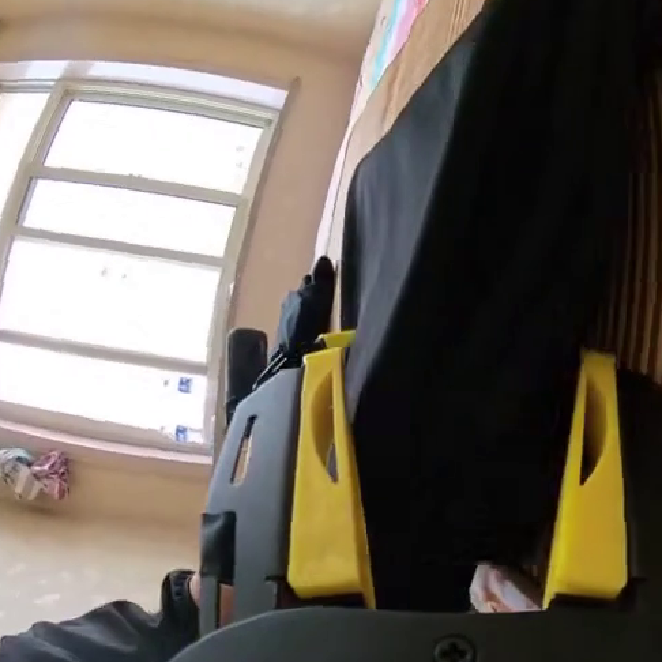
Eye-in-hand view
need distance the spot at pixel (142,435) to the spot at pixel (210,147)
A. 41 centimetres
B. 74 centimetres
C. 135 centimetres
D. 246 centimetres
C.
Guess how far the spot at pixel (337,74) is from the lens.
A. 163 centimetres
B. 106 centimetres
A.
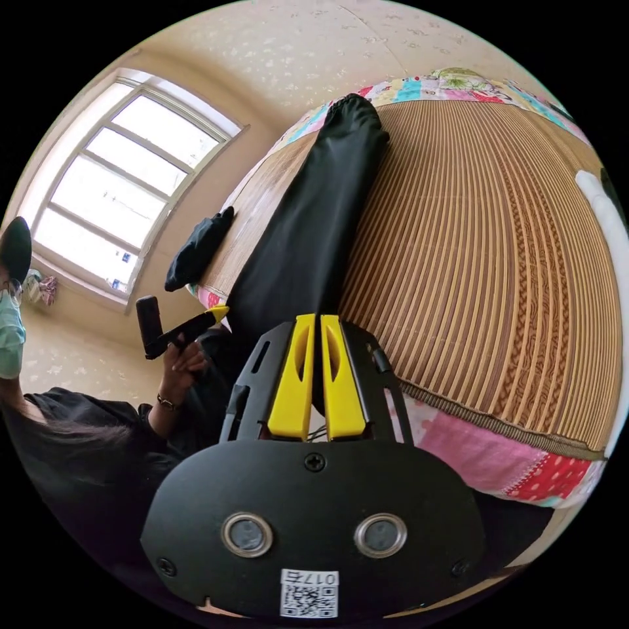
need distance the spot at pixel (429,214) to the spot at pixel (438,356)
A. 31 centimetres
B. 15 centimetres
B.
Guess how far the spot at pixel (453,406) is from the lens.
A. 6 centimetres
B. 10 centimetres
B.
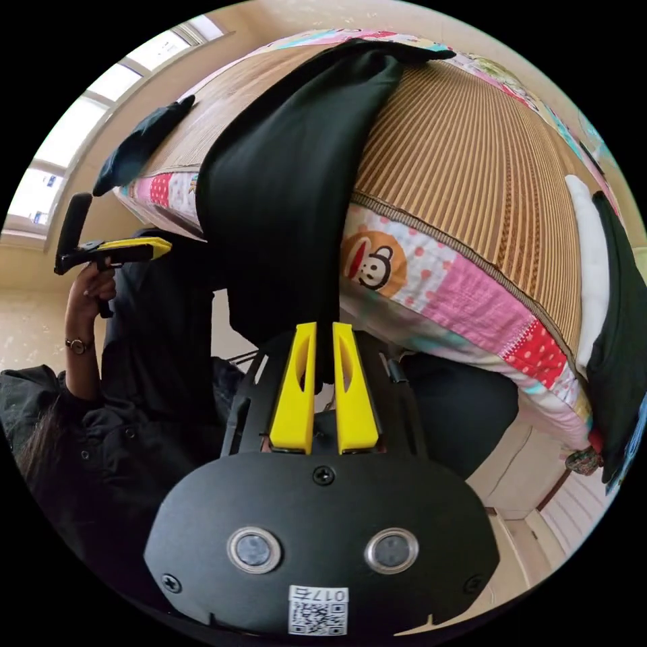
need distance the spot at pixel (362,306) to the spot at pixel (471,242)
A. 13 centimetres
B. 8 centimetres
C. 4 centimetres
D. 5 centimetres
A.
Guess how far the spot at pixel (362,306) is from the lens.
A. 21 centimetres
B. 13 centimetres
A.
